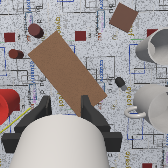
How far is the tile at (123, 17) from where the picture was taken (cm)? 38.2 centimeters
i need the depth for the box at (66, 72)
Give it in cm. 37.2 centimeters
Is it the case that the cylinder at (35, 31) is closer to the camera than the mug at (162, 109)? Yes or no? yes
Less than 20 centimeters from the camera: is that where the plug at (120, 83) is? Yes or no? no
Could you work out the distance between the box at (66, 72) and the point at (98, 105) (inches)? 4.7 inches
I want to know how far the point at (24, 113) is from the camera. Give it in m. 0.404 meters
